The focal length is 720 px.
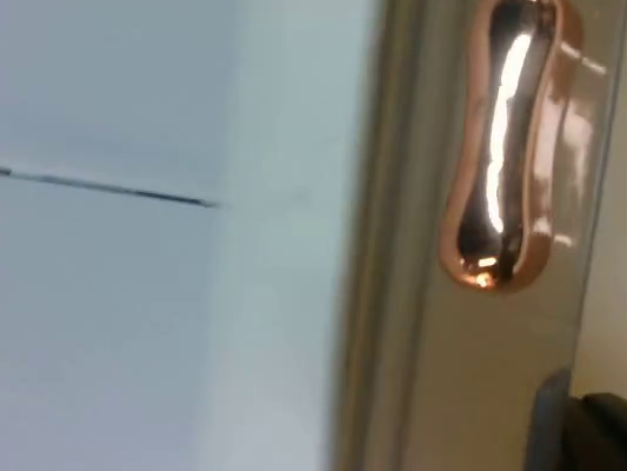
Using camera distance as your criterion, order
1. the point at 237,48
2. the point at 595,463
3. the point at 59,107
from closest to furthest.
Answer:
the point at 595,463, the point at 59,107, the point at 237,48

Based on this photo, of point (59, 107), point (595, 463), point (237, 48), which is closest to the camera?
point (595, 463)

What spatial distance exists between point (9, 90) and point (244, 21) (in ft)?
0.464

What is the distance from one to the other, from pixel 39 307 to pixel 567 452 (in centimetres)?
32.5

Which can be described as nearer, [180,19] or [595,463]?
[595,463]

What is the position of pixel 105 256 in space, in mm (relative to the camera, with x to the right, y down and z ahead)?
(-113, 11, 389)

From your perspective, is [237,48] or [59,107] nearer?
[59,107]

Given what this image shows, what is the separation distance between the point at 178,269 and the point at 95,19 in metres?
0.142

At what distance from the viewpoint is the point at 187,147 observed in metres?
0.411

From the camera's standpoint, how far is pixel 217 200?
16.90 inches

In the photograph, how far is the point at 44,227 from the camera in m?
0.366

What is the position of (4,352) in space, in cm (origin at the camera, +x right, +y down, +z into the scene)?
(-15.6, 5.9, 36.3)

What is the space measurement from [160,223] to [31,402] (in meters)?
0.117

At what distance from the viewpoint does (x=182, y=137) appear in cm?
40.8

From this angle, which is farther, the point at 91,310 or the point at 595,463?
the point at 91,310

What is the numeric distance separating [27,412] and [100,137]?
5.87 inches

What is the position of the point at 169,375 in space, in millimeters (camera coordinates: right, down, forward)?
(-85, 83, 427)

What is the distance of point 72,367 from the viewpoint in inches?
15.24

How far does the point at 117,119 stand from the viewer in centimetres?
38.2

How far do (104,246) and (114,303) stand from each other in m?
0.033

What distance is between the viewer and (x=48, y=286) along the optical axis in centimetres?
37.3

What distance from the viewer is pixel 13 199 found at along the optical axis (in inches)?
13.95

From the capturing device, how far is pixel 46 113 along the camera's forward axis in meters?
0.358
